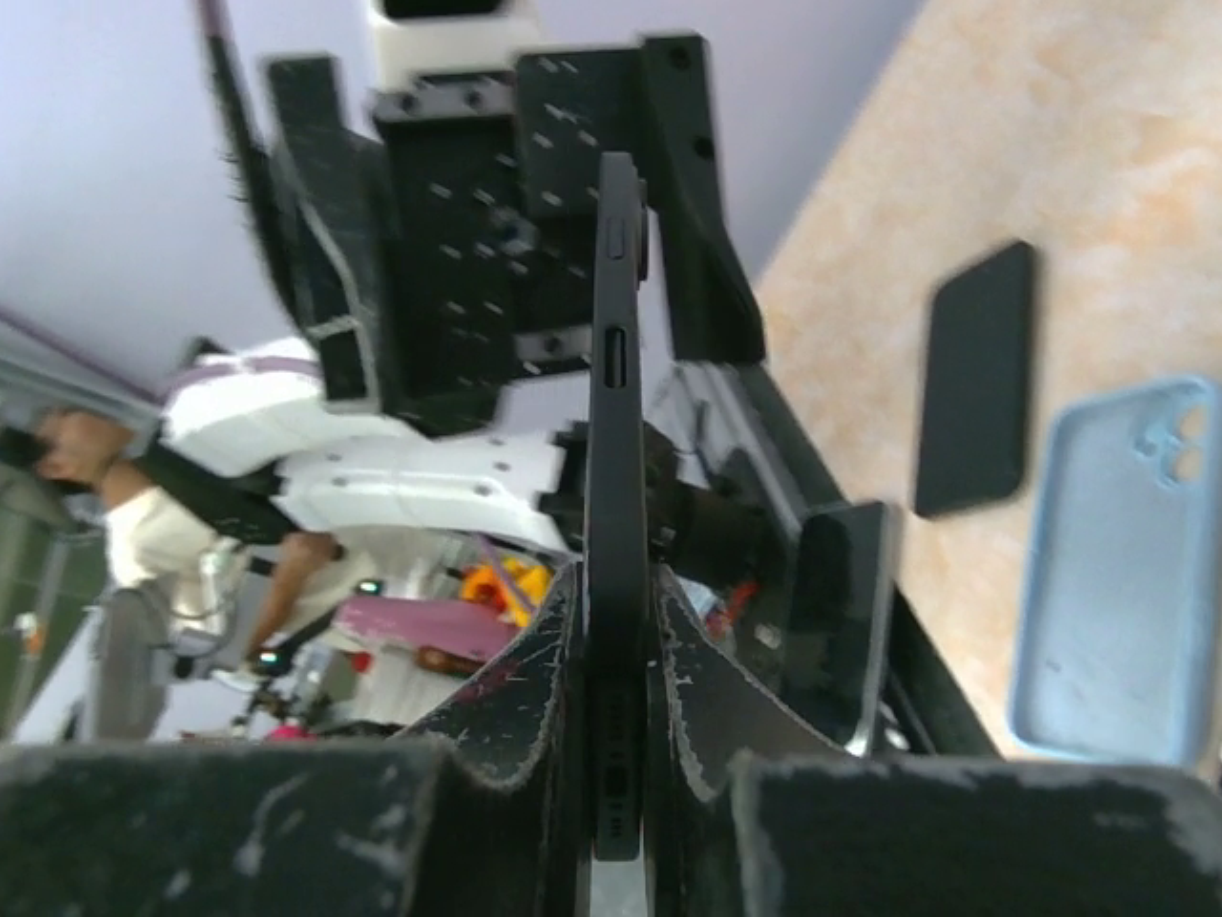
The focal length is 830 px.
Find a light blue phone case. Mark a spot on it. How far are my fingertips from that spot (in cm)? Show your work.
Where the fingertips would meet: at (623, 578), depth ≈ 14.9 cm
Light blue phone case: at (1125, 554), depth ≈ 32.5 cm
Forward = object depth - fingertip depth = 32.5 - 14.9 = 17.6 cm
Right of the fingertips ≈ 19.4 cm
Down from the fingertips ≈ 1.6 cm
Total distance = √(forward² + right² + down²) = √(17.6² + 19.4² + 1.6²) = 26.2 cm
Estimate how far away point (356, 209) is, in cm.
21.5
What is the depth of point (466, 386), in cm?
26.1
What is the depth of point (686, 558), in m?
0.538
